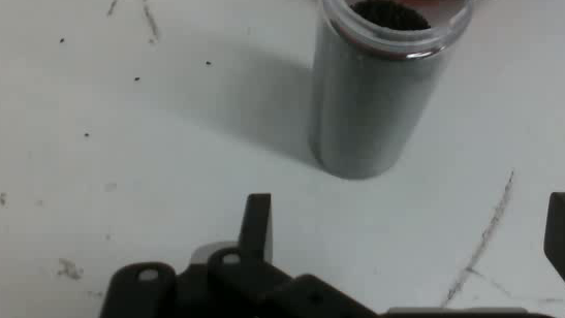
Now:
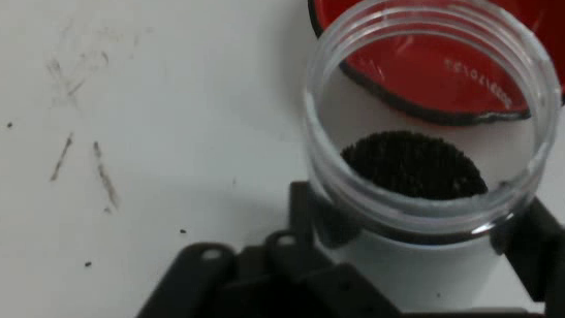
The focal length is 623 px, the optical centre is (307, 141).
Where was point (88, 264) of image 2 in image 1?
[137, 79]
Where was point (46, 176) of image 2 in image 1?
[104, 11]
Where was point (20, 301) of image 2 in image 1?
[85, 101]
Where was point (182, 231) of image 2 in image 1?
[207, 63]
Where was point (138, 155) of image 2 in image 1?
[176, 3]
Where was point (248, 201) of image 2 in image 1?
[258, 47]
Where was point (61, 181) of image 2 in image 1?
[115, 16]
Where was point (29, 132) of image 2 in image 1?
out of view
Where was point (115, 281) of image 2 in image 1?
[156, 94]
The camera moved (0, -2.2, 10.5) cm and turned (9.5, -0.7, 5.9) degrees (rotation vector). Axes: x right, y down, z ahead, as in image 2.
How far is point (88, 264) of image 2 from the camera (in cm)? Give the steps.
Match in image 1: (137, 79)
Lens distortion: small
Without the rotation = (137, 79) rotated by (-9.5, 0.7, -5.9) degrees = (145, 200)
Shift in y = 200 - 264 = -64 px
Pixels from centre = 200 - 141 = 59 px
Depth = (focal length · move down - pixels from centre · move ahead) / shift = (623 · (-2.2) - 59 · 10.5) / (-64) = (-1370.6 - 619.5) / (-64) = -1990.1 / (-64) = 31.1 cm
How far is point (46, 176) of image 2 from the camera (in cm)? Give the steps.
Match in image 1: (104, 11)
Lens distortion: small
Without the rotation = (104, 11) rotated by (-9.5, 0.7, -5.9) degrees = (109, 137)
Shift in x = 109 - 46 = 63 px
Pixels from centre = 109 - 307 = -198 px
Depth = (focal length · move right - pixels from centre · move ahead) / shift = (623 · 0 - (-198) · 10.5) / 63 = (0 - (-2079)) / 63 = 2079 / 63 = 33.0 cm
